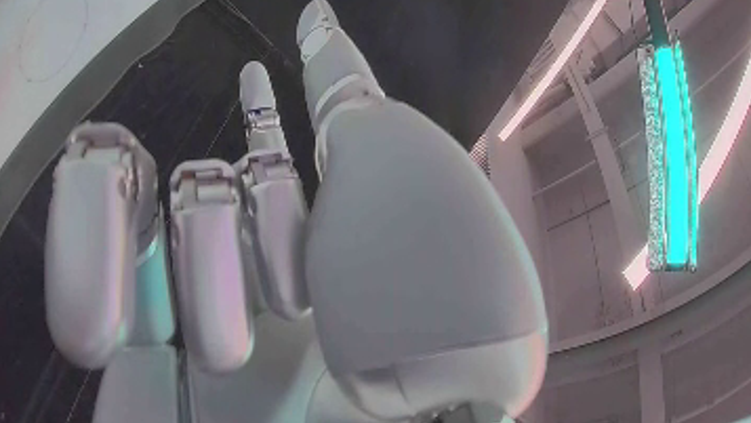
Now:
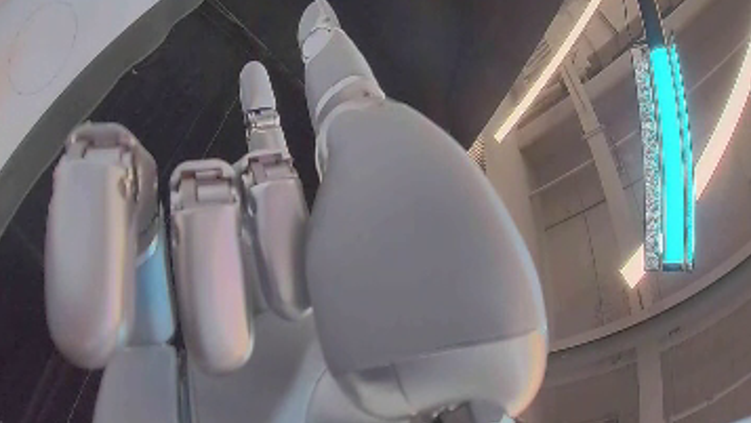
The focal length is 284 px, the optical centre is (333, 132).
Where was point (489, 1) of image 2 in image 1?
[493, 0]
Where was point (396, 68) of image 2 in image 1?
[401, 66]
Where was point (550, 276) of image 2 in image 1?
[552, 277]
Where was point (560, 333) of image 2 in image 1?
[561, 334]
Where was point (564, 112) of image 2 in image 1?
[568, 113]
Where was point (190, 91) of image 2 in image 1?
[195, 87]
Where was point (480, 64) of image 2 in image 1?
[485, 63]
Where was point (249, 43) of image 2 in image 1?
[255, 39]
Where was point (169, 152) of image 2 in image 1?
[171, 150]
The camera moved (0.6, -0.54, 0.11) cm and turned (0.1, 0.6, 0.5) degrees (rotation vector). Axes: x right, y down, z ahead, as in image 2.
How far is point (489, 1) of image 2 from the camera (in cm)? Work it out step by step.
Same point in image 1: (493, 0)
Lens distortion: too large to triangulate
Depth by eye ~ 102.8 cm
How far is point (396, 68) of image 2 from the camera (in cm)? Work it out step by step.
Same point in image 1: (401, 66)
Lens distortion: too large to triangulate
Depth by eye ~ 114.2 cm
